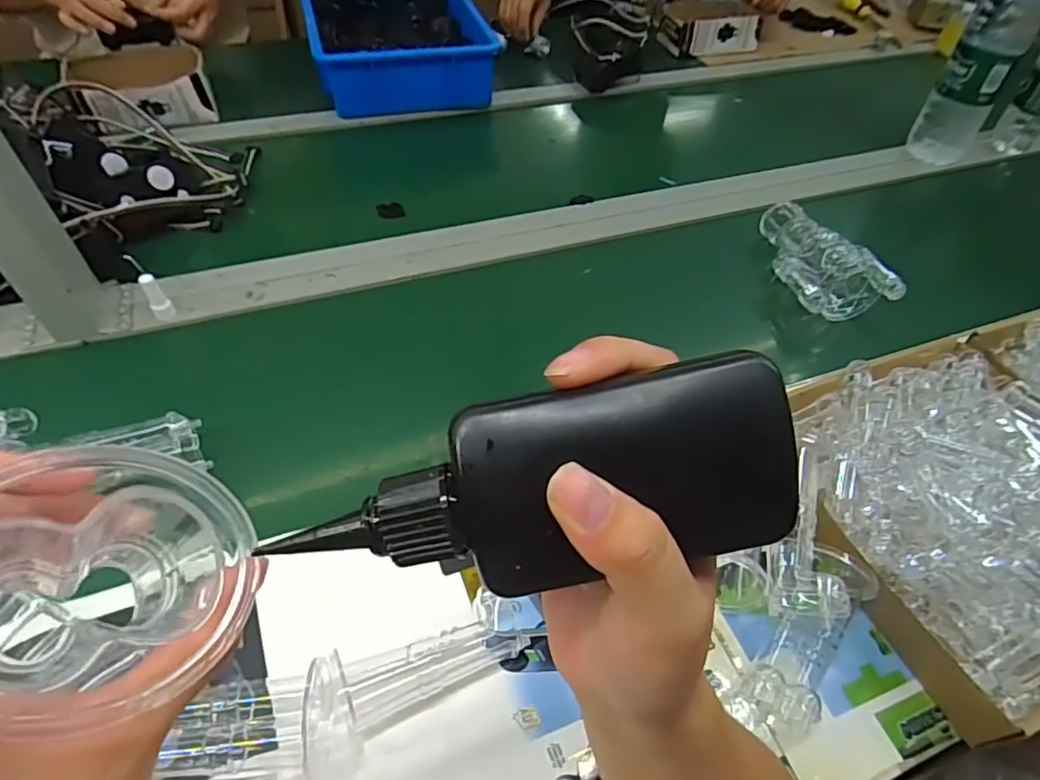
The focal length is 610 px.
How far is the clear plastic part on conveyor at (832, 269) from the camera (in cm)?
77.4
